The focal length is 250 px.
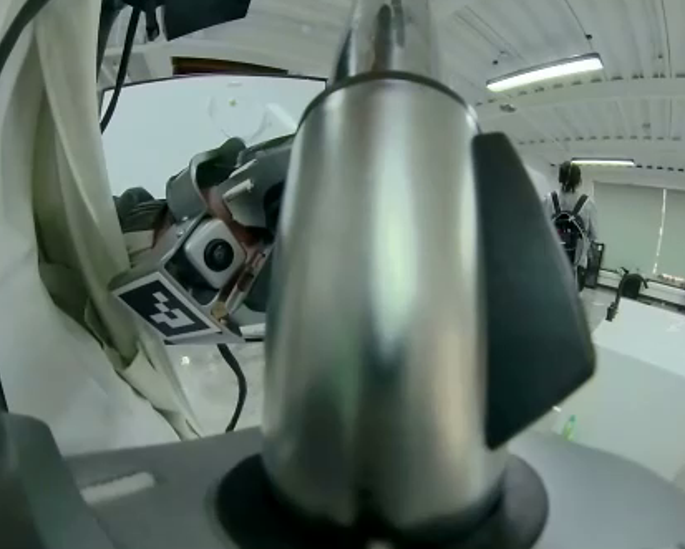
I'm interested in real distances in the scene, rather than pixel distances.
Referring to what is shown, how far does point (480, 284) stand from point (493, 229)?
16 millimetres

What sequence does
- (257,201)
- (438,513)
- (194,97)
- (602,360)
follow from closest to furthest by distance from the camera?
(438,513) → (257,201) → (602,360) → (194,97)

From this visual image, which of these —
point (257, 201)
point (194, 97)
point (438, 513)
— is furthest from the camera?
point (194, 97)

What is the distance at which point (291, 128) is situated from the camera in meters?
1.039

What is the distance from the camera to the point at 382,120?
0.062 metres

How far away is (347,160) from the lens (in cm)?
6.4

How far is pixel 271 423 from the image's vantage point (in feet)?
0.219

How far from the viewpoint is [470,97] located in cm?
261.0

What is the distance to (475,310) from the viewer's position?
0.181 ft

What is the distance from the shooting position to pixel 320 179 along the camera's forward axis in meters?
0.066

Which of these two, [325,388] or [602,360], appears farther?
[602,360]

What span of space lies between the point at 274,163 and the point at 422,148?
0.315 feet

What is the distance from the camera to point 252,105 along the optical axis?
3.221 feet

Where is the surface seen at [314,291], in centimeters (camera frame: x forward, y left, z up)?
(6.3, 0.7, -0.4)

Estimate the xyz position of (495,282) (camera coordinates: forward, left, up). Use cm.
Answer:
(5.7, -3.9, -0.2)

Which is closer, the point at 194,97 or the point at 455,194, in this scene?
the point at 455,194

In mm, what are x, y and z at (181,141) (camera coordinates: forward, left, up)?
(958, 714, 569)

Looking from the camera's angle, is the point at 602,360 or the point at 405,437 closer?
the point at 405,437

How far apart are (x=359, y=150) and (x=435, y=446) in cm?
7.9

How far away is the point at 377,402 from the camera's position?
55 mm

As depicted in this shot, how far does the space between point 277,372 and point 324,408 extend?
0.054 ft

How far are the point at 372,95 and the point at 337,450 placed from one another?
0.324 ft
